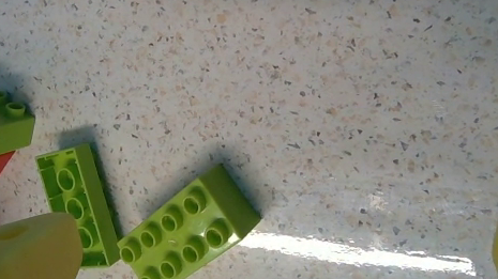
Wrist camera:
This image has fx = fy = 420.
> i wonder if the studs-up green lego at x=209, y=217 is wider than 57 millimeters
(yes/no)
no
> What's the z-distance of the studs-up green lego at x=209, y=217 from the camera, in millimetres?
176
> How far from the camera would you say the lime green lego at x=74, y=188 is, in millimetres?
215
